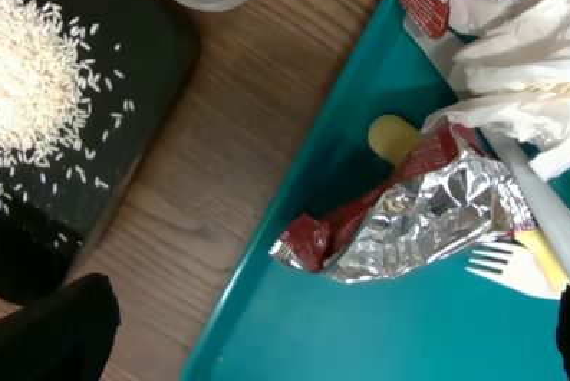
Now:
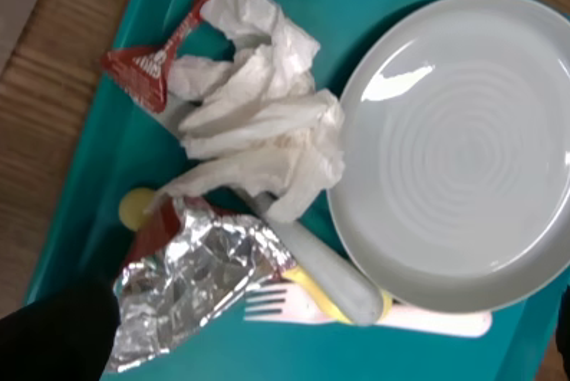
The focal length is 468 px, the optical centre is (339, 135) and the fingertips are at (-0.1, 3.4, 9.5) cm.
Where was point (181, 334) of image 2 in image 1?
[407, 265]
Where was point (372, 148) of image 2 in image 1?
out of view
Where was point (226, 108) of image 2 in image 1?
[509, 44]
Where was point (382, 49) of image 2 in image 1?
out of view
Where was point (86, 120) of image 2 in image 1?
[358, 39]
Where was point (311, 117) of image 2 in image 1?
out of view
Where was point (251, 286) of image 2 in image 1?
[483, 238]
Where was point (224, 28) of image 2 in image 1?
out of view
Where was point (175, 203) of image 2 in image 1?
[451, 129]
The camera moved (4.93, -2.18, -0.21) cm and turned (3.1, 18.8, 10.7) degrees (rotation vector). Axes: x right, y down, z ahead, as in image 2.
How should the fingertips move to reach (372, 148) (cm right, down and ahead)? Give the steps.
In image 1: out of view, so can't triangulate
Estimated depth ≈ 26.5 cm
Right of the camera = (x - centre x) · depth / focal length = (372 - 339) · 26.5 / 468 = 1.9 cm
Down from the camera = (y - centre y) · depth / focal length = (148 - 135) · 26.5 / 468 = 0.7 cm
Offset = (right, down, depth) - fingertips = (1.9, 0.7, 26.5) - (-0.1, 3.4, 9.5) = (2.0, -2.7, 17.0) cm
Between the fingers? no
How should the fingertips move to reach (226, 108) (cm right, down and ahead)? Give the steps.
In image 1: (509, 44)
Lens distortion: small
Corrected for the turn = (509, 44) rotated by (-3.1, -18.8, -10.7) degrees = (333, 60)
Shift in x = 333 - 226 = 107 px
Pixels from centre = 333 - 339 = -6 px
Depth = (focal length · move right - pixels from centre · move ahead) / shift = (468 · 4.93 - (-6) · (-0.21)) / 107 = (2307.24 - 1.26) / 107 = 2305.98 / 107 = 21.6 cm
Right of the camera = (x - centre x) · depth / focal length = (226 - 339) · 21.6 / 468 = -5.2 cm
Down from the camera = (y - centre y) · depth / focal length = (108 - 135) · 21.6 / 468 = -1.2 cm
Offset = (right, down, depth) - fingertips = (-5.2, -1.2, 21.6) - (-0.1, 3.4, 9.5) = (-5.1, -4.6, 12.1) cm
Between the fingers? no
